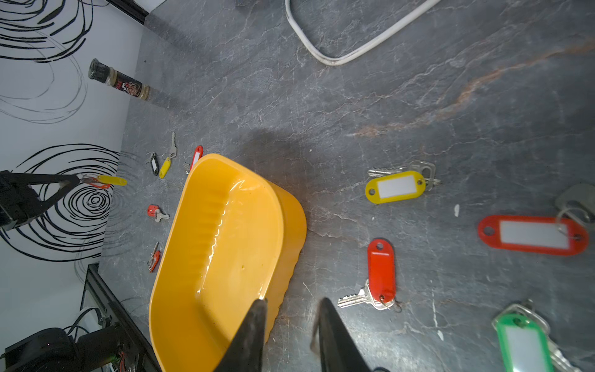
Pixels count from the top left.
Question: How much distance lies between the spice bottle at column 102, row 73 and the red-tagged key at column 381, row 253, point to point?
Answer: around 24.8 in

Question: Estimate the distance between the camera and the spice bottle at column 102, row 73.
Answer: around 17.9 in

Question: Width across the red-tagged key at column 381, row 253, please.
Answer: around 0.9 in

